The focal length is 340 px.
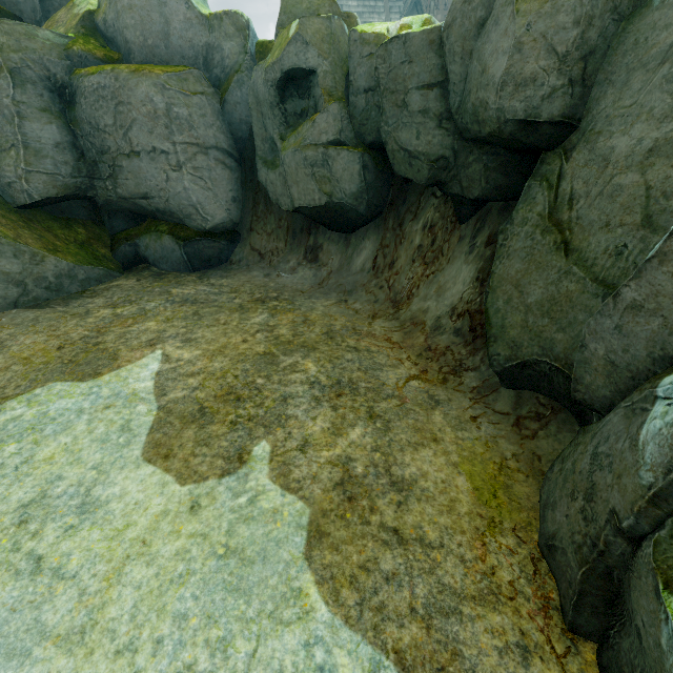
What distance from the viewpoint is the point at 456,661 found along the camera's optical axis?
3121mm

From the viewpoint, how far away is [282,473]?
16.1ft

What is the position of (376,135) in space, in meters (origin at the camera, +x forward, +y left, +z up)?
(8.51, -1.02, 5.09)

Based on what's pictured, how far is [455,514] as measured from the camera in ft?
14.3

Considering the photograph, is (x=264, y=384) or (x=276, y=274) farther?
(x=276, y=274)

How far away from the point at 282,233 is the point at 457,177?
22.3 ft

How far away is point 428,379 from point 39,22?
18.1m

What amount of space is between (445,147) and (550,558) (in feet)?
23.8

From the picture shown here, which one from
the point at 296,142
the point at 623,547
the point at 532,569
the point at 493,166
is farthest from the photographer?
the point at 296,142

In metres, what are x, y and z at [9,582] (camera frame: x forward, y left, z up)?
(3.72, 3.61, -2.71)

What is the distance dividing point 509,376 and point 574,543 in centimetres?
319

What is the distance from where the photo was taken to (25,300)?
962 cm

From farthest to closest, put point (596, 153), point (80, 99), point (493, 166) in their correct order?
point (80, 99), point (493, 166), point (596, 153)

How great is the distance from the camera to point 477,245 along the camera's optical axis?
7.54 m

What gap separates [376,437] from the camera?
546 centimetres

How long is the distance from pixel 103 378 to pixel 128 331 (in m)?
1.92

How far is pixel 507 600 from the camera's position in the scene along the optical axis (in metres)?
3.53

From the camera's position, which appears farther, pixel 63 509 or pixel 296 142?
pixel 296 142

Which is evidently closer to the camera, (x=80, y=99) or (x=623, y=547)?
(x=623, y=547)

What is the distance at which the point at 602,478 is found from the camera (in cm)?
286

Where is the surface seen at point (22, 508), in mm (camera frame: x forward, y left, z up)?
(4449, 4150, -2273)

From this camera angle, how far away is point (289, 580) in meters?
3.72

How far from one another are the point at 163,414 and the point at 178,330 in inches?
122
